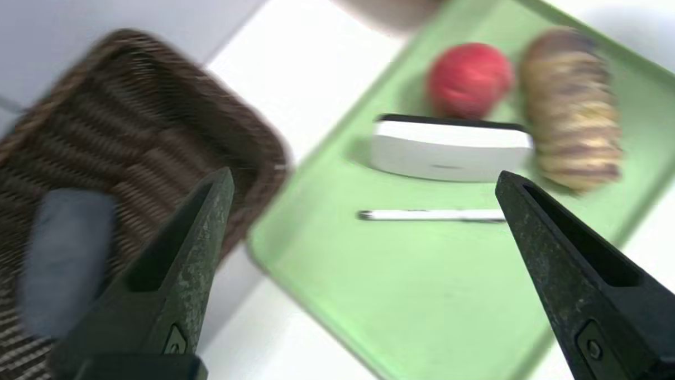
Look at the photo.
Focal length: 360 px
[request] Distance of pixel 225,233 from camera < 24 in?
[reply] Yep.
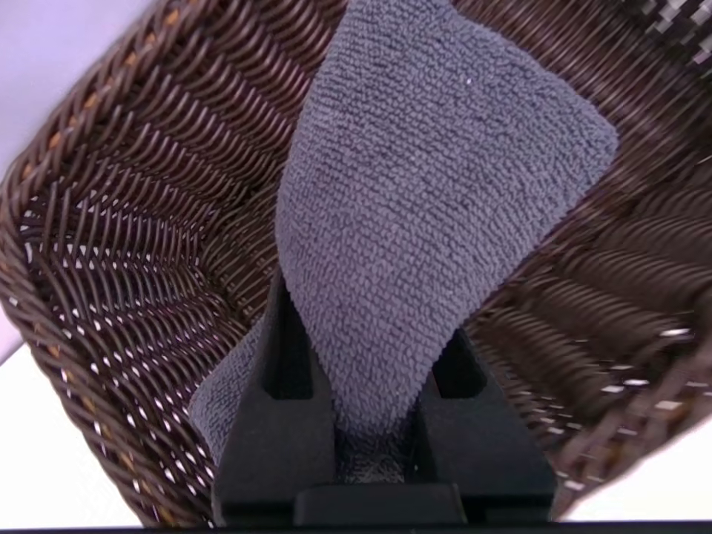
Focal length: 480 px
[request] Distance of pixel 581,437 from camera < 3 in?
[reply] Nope.
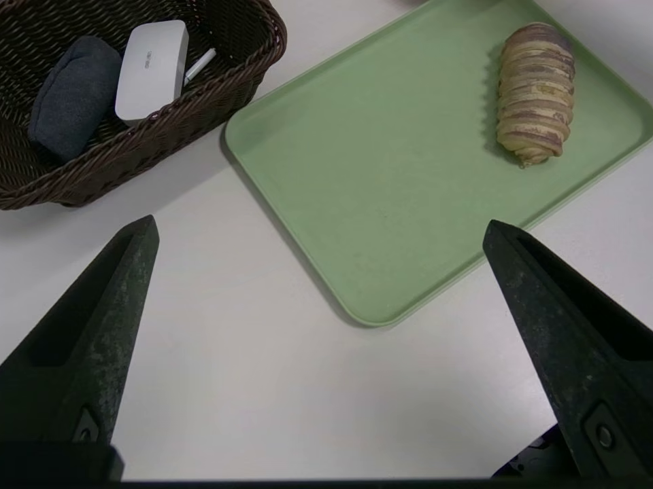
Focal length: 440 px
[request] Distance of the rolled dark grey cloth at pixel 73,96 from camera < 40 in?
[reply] Yep.
